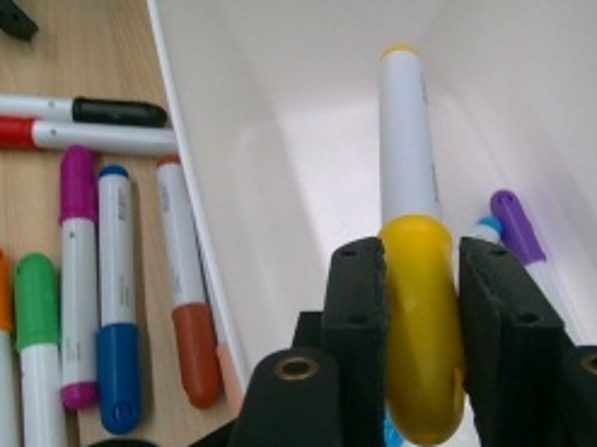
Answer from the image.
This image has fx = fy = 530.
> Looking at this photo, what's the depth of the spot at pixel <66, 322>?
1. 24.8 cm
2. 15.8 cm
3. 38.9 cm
1
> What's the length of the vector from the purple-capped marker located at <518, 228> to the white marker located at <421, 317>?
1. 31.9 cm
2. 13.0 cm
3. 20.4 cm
3
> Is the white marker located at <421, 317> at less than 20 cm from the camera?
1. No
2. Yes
2
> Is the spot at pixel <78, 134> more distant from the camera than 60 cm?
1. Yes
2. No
2
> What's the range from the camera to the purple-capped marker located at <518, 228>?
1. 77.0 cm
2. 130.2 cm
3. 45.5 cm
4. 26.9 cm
4
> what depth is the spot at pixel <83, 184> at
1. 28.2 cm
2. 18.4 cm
1
